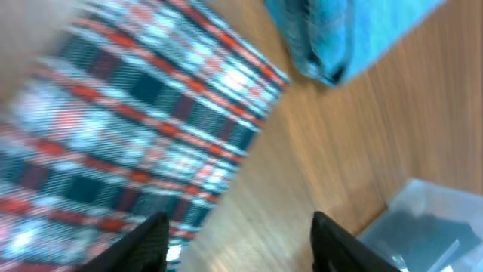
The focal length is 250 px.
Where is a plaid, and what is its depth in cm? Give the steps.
Pixel: (121, 122)
Endpoints: (24, 89), (215, 206)
Size in the image = sqrt((215 - 24)**2 + (206 - 89)**2) = 224 px
Actual size ~ 14.5 cm
Distance from the camera = focal length * actual size / size in the image = 250 * 14.5 / 224 = 16.2 cm
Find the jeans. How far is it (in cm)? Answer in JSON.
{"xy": [339, 34], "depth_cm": 20.6}
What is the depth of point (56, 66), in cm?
13.2
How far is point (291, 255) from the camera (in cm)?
31.6
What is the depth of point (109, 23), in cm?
14.0
